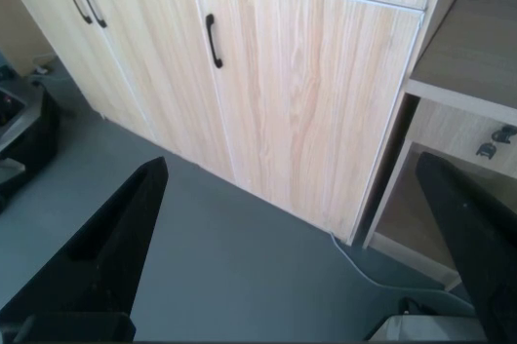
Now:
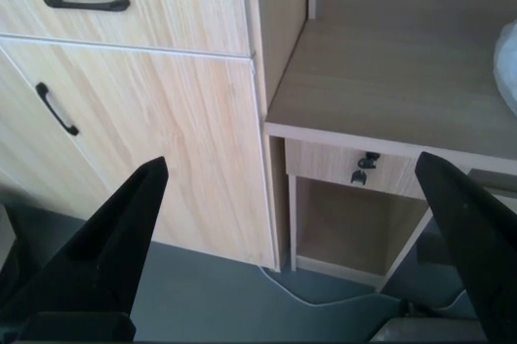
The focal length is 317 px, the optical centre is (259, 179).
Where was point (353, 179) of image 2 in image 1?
[479, 152]
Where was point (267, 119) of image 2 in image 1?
[411, 77]
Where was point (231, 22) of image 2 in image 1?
out of view
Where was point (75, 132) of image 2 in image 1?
[220, 65]
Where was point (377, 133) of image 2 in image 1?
out of view
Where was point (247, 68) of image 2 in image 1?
[415, 21]
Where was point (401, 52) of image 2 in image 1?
out of view
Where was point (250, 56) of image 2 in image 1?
[423, 9]
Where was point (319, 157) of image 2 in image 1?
[449, 124]
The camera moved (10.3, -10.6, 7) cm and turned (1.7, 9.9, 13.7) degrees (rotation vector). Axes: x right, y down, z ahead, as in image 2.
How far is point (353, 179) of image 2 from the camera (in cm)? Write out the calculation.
In image 1: (479, 152)
Lens distortion: small
Corrected for the turn = (479, 152) rotated by (-1.7, -9.9, -13.7) degrees = (396, 123)
Disparity in y = 123 - 179 = -56 px
Pixels from centre = 123 - 179 = -56 px
Depth = (focal length · move down - pixels from centre · move ahead) / disparity = (317 · (-10.6) - (-56) · 7) / (-56) = (-3360.2 - (-392)) / (-56) = -2968.2 / (-56) = 53.0 cm
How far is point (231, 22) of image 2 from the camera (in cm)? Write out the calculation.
In image 1: out of view, so can't triangulate
Depth by eye ≈ 37.5 cm
